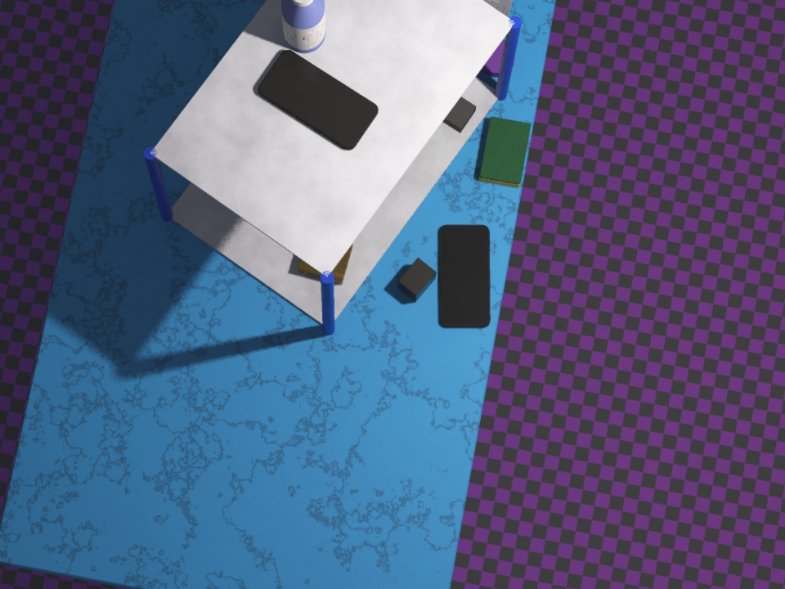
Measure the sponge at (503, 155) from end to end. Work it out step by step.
Physical size ≈ 9.4 cm
Edges: (499, 184), (510, 120)
Apparent size = √((510 - 499)² + (184 - 120)²) = 65 px
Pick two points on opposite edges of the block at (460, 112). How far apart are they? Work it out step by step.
Physical size ≈ 4.3 cm
Edges: (452, 126), (468, 101)
Apparent size = √((468 - 452)² + (126 - 101)²) = 30 px
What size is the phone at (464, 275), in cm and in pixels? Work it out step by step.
Physical size ≈ 14.5 cm
Edges: (464, 225), (464, 327)
Apparent size = 327 - 225 = 102 px
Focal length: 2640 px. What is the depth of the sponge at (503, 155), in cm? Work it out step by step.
Depth = focal length × physical size / apparent size = 2640 × 9.4 / 65 = 381.8 cm
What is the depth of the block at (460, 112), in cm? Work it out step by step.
Depth = focal length × physical size / apparent size = 2640 × 4.3 / 30 = 378.4 cm
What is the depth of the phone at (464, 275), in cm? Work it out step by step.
Depth = focal length × physical size / apparent size = 2640 × 14.5 / 102 = 375.3 cm
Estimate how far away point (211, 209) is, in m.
3.678
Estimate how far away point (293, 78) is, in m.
3.382
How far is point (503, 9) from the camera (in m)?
3.661
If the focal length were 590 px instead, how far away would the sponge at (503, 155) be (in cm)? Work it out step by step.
Depth = focal length × physical size / apparent size = 590 × 9.4 / 65 = 85.3 cm
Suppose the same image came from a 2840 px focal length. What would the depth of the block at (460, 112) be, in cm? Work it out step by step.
Depth = focal length × physical size / apparent size = 2840 × 4.3 / 30 = 407.1 cm
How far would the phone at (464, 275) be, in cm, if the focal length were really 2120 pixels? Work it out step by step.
Depth = focal length × physical size / apparent size = 2120 × 14.5 / 102 = 301.4 cm
